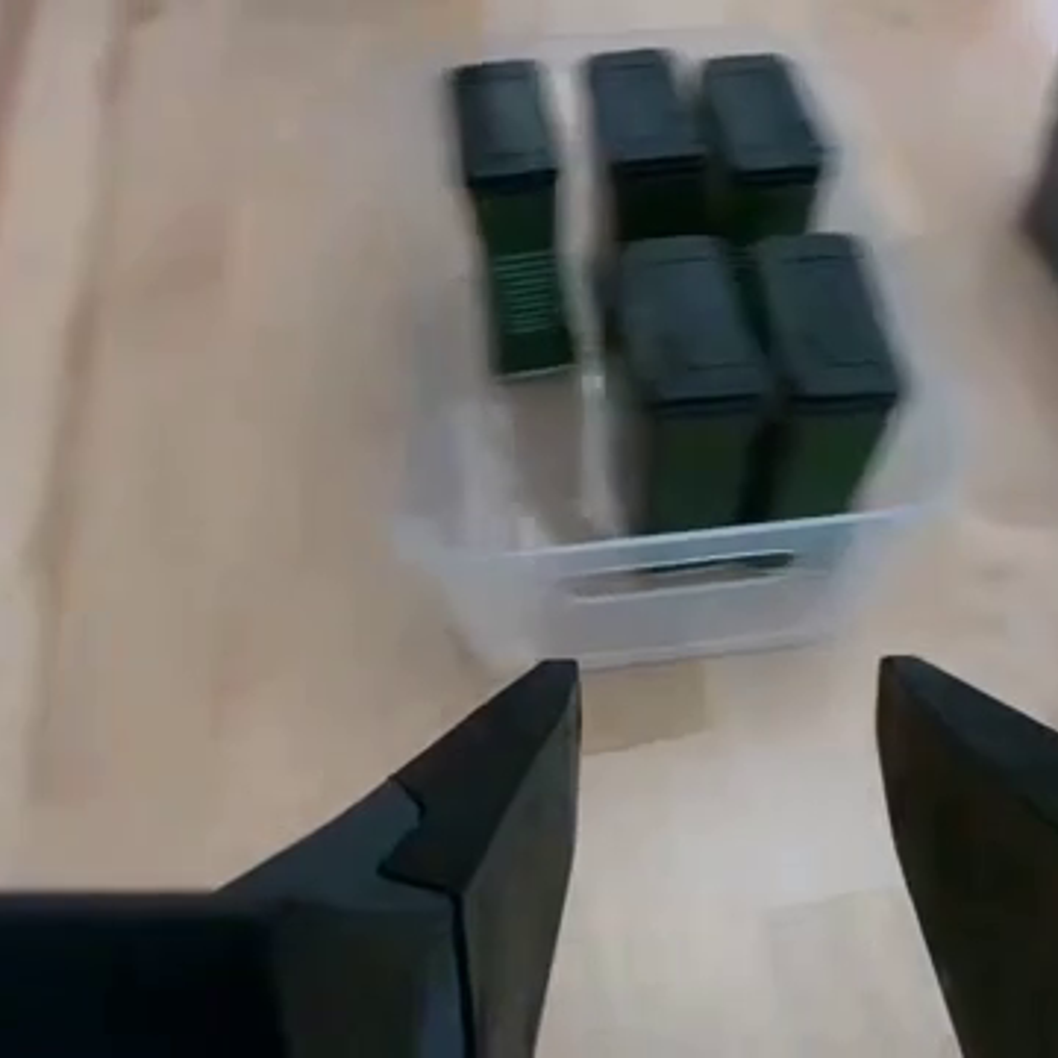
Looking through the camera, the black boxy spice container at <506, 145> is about 10.6 in away.
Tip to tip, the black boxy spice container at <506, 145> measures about 3.8 in.
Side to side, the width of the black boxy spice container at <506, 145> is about 0.9 in.
